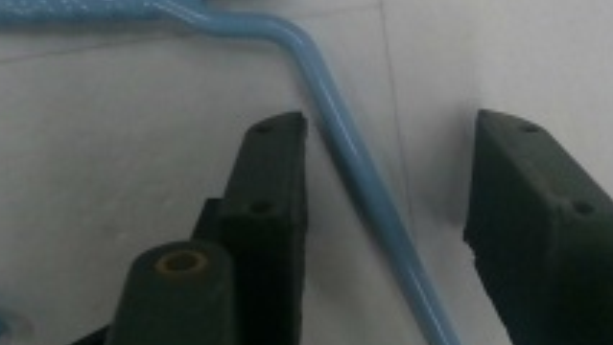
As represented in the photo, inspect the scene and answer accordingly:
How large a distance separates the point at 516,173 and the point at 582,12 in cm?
4.7

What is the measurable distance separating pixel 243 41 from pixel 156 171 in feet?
0.089

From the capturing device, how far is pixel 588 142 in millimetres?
111

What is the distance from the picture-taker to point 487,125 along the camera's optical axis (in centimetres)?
8.6

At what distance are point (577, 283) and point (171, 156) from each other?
0.227 feet

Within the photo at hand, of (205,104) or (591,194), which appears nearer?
(591,194)

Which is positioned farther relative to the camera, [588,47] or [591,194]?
[588,47]

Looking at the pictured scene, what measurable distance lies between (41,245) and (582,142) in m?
0.098

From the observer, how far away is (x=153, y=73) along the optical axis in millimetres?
107

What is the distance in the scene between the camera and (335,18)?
106 millimetres

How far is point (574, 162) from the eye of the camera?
0.077m

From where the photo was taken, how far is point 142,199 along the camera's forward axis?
111mm

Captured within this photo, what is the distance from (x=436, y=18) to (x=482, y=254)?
0.042 m

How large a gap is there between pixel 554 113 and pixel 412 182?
28 mm

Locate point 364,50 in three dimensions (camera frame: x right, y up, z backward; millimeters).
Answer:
(10, 21, -107)

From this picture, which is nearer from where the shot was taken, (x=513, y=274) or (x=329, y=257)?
(x=513, y=274)

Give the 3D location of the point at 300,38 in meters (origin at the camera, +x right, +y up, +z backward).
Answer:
(-0.001, 0.023, -0.106)

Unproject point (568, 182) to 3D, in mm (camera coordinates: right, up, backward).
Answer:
(31, -1, -73)

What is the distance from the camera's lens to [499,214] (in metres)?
0.082

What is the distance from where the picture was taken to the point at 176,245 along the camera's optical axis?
0.230 feet

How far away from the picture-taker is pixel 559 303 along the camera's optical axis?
0.231ft
